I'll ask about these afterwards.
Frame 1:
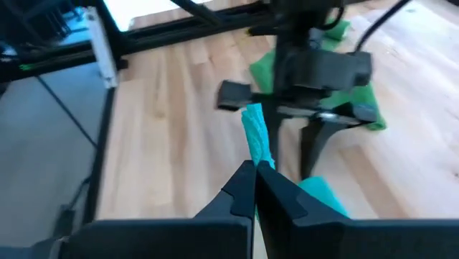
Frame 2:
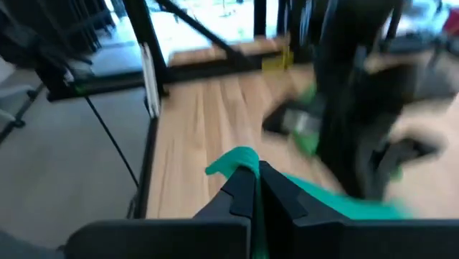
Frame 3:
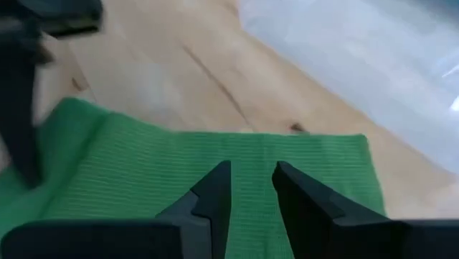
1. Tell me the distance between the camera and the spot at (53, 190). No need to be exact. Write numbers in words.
Six inches.
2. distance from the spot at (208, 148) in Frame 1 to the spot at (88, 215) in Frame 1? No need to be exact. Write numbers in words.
Seven inches.
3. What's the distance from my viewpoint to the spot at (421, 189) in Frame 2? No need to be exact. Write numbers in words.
Thirteen inches.
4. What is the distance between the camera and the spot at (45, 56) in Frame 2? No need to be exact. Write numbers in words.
Twenty inches.
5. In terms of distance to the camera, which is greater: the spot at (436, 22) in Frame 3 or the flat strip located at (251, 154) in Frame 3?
The spot at (436, 22) in Frame 3.
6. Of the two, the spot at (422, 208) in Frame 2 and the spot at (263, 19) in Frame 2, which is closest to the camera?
The spot at (422, 208) in Frame 2.
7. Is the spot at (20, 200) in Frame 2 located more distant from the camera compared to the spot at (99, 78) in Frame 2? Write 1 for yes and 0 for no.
1
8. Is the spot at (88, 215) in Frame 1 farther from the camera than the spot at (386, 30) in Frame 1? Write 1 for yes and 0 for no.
0
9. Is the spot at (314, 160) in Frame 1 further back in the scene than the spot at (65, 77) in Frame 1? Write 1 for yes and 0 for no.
0
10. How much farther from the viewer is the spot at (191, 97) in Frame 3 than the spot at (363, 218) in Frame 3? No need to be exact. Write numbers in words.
Five inches.
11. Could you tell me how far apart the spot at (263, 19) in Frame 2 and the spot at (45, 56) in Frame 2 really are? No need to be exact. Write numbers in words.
Forty-four inches.
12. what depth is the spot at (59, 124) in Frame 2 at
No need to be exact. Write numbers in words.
Sixty-six inches.
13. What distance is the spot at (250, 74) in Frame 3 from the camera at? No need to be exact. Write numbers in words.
Eight inches.
